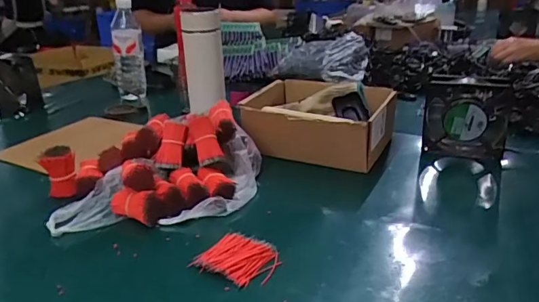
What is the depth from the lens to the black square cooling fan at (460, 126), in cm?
71.5
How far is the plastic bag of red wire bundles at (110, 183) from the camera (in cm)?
62.5
